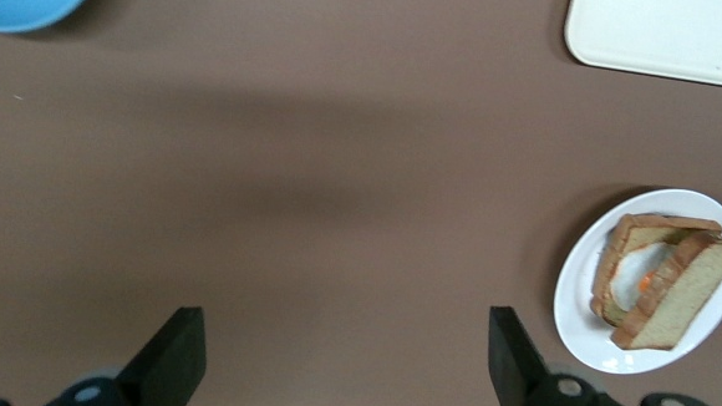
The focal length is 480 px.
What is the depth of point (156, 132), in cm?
40.7
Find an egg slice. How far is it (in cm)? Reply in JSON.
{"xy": [636, 267], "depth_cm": 49.4}
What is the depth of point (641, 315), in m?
0.469
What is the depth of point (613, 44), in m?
0.460
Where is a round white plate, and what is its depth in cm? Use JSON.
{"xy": [583, 331], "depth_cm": 52.5}
